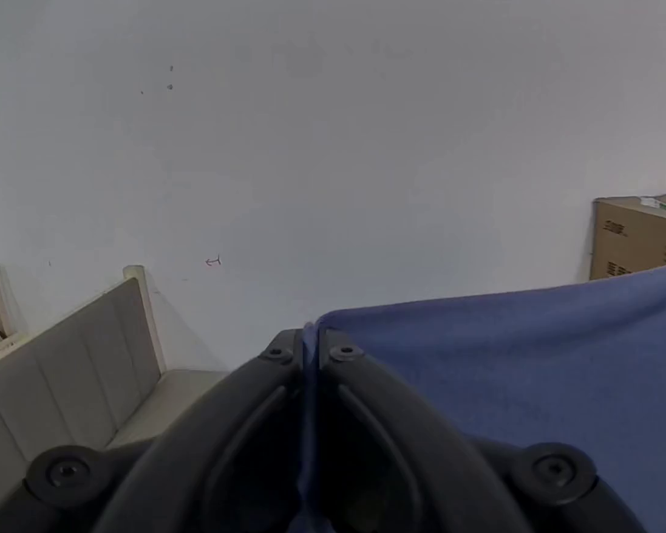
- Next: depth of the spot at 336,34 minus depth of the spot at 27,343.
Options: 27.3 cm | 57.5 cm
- 27.3 cm
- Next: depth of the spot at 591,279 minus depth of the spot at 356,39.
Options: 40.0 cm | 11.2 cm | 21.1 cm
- 21.1 cm
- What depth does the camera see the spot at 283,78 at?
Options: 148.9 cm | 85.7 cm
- 85.7 cm
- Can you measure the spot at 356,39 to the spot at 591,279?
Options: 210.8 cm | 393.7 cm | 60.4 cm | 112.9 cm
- 112.9 cm
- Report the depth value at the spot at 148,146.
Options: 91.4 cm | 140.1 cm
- 91.4 cm
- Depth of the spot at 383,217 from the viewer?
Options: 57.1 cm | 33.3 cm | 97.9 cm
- 97.9 cm
